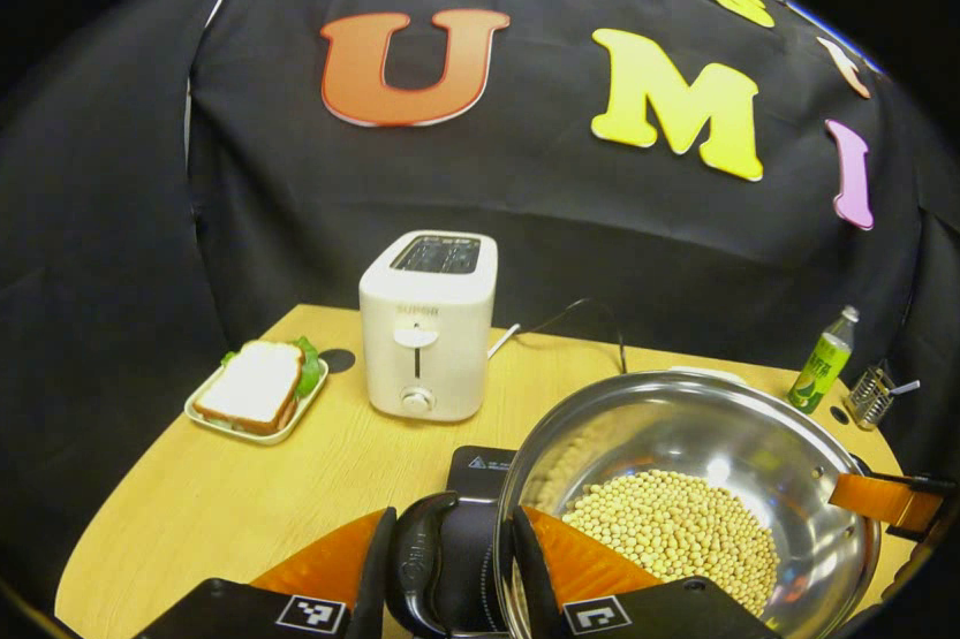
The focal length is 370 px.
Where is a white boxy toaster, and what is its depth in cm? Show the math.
Position in the image: (425, 288)
Edges: (362, 316), (489, 331)
Apparent size = √((489 - 362)² + (331 - 316)²) = 128 px
Real size ≈ 10.8 cm
Depth = focal length · real size / apparent size = 370 · 10.8 / 128 = 31.2 cm
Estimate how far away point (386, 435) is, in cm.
33.6
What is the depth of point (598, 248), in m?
0.559
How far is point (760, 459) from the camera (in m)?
0.209
